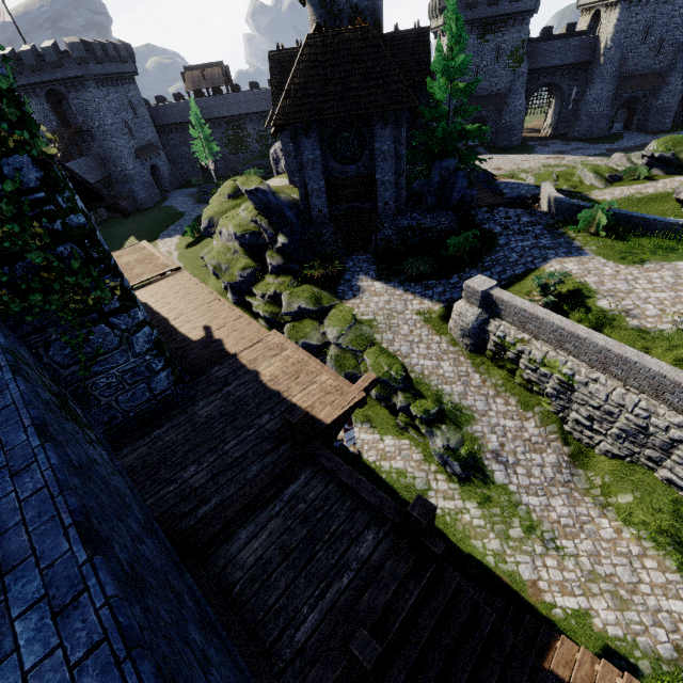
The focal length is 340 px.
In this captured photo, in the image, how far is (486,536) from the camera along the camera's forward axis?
36.5 feet

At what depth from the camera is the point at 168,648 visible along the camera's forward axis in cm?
239

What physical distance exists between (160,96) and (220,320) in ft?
202

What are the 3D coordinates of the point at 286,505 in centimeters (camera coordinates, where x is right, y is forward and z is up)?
(-107, 663, -318)

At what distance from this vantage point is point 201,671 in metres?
2.64

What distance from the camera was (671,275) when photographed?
13.4 meters

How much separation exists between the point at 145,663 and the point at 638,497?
46.9 feet

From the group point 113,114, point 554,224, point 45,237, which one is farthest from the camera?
point 113,114

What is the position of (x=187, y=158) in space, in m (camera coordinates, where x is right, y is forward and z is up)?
(-25.25, 55.91, 29.96)

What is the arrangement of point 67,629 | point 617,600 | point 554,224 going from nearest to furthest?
point 67,629 → point 617,600 → point 554,224

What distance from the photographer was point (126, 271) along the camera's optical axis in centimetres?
1589

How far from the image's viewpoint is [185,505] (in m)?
6.80

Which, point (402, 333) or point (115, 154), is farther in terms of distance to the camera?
point (115, 154)

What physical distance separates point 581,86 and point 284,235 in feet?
181

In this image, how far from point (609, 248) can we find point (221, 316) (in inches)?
678

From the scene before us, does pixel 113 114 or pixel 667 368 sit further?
pixel 113 114

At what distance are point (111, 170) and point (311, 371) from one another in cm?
5089

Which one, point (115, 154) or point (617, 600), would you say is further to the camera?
point (115, 154)

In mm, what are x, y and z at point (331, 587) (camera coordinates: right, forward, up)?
(-164, 5508, -3967)

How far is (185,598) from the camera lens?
3.80 metres

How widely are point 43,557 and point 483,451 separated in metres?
13.0

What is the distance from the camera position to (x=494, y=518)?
11492 mm

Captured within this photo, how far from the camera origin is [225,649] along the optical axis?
3816mm
